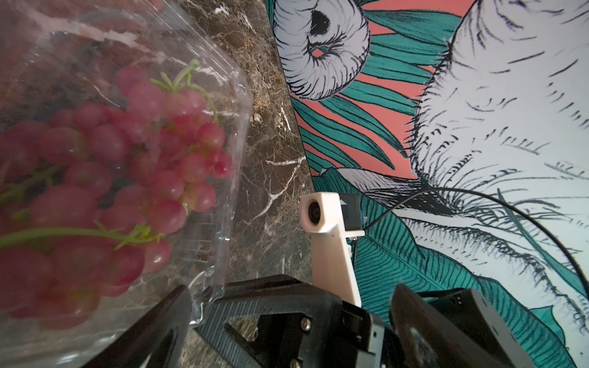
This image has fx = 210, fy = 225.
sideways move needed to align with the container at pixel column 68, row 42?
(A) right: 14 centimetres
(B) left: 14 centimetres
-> B
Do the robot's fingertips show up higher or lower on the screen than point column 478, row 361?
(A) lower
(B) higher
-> B
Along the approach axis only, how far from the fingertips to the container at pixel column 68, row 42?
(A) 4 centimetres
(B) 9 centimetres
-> B
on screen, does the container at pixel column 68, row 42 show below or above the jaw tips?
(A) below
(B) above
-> B
